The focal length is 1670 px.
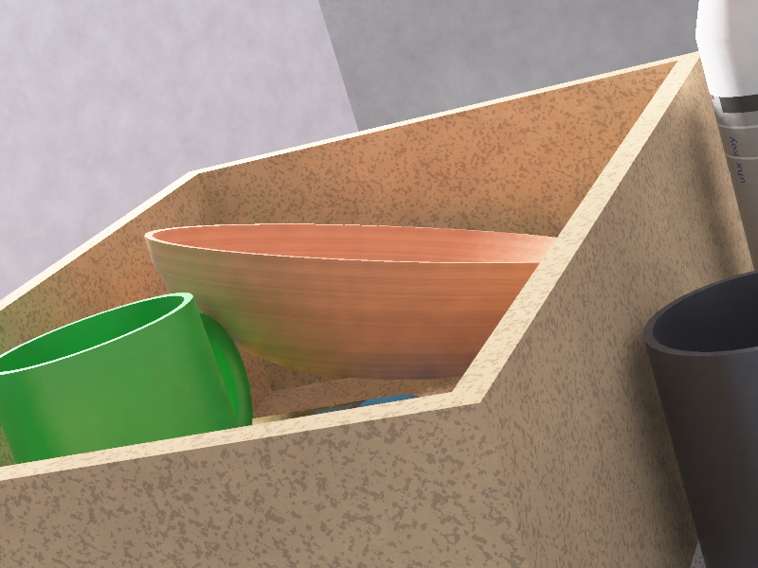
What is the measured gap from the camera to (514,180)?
29.97 inches

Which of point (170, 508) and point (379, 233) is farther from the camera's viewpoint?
point (379, 233)

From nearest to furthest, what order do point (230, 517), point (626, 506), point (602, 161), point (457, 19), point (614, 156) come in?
point (230, 517)
point (626, 506)
point (614, 156)
point (602, 161)
point (457, 19)

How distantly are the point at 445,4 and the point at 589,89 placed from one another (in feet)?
1.169

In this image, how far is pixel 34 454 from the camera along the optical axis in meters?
0.538

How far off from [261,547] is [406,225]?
380 mm

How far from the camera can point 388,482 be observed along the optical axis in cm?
40.2

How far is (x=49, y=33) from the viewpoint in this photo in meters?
3.643

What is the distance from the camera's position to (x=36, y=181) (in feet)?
11.831

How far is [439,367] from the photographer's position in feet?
2.022

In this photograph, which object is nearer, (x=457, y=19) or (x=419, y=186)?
(x=419, y=186)

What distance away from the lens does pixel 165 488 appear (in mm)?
423

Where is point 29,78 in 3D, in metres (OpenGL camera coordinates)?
(-0.755, 0.446, -3.602)

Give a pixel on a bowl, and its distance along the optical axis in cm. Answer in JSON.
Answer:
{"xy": [351, 295], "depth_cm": 57.8}

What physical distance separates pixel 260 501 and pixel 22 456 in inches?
6.11

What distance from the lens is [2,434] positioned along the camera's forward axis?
2.072ft

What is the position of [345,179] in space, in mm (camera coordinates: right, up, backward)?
(-16, 50, -788)

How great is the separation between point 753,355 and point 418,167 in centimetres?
32.1
